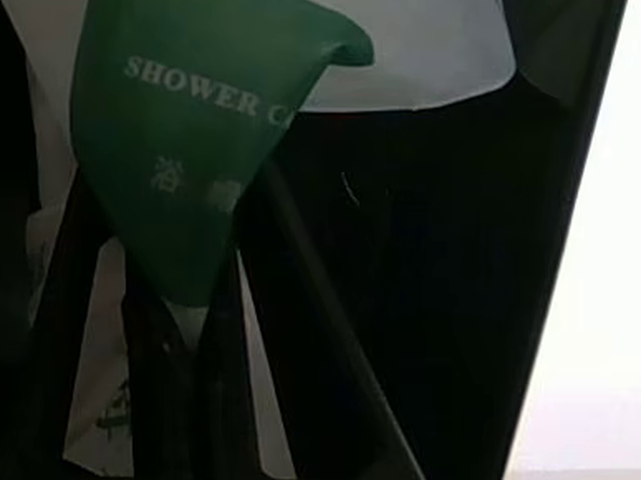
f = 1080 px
1. Tell which is farther away: the surface at (x=239, y=65) or the surface at (x=466, y=121).
surface at (x=466, y=121)
2. Is it the surface at (x=568, y=341) or the surface at (x=403, y=136) that's closer to the camera?
surface at (x=403, y=136)
3. Tell me the distance from the viewpoint to the surface at (x=168, y=234). Use cm. Digits only.
10
4. Report the depth value at the surface at (x=361, y=57). Use cm. Digits only.
10
5. Distance, the surface at (x=459, y=67) to the surface at (x=403, y=136)? Use cm. Digits only.
4
